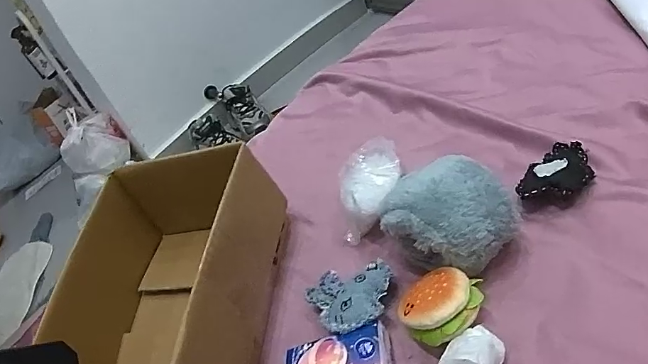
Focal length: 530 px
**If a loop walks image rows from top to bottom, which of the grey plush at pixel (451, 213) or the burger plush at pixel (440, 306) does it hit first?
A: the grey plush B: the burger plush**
A

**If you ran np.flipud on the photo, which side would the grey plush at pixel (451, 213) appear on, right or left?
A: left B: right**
B

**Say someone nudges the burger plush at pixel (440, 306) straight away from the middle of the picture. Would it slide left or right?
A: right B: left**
A

